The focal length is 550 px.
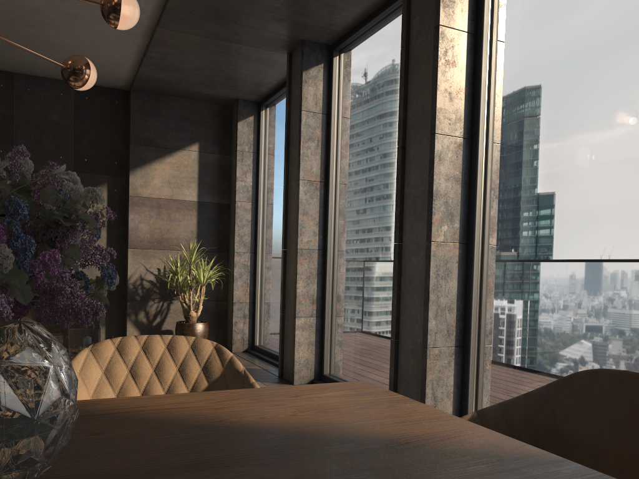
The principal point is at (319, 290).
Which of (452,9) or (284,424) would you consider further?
(452,9)

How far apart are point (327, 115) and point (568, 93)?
259cm

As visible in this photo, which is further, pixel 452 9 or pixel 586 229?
pixel 452 9

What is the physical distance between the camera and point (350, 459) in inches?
29.6

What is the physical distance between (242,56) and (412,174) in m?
2.72

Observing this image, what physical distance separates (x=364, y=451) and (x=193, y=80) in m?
5.83

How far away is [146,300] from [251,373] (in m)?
1.88

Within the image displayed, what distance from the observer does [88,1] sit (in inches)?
107

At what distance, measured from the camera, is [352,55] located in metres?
4.58

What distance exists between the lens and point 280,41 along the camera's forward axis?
189 inches

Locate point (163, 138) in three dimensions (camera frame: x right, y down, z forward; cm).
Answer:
(-183, -178, 645)

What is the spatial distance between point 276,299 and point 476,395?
10.7 ft

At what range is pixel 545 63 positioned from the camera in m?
2.75

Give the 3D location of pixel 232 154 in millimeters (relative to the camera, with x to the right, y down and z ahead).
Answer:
(-1070, -1668, 6775)

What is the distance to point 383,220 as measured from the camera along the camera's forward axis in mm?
4112

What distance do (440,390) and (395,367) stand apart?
14.0 inches

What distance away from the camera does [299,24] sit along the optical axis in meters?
4.46

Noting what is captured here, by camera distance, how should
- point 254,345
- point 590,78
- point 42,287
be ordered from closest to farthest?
point 42,287 < point 590,78 < point 254,345

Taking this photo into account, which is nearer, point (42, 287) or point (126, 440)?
point (42, 287)

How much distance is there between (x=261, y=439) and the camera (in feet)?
2.73

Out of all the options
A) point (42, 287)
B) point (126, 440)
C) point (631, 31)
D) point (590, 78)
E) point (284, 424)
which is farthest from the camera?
point (590, 78)

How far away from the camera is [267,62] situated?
5300 millimetres

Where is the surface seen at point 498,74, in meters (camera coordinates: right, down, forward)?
(0.99, -1.19, 3.05)
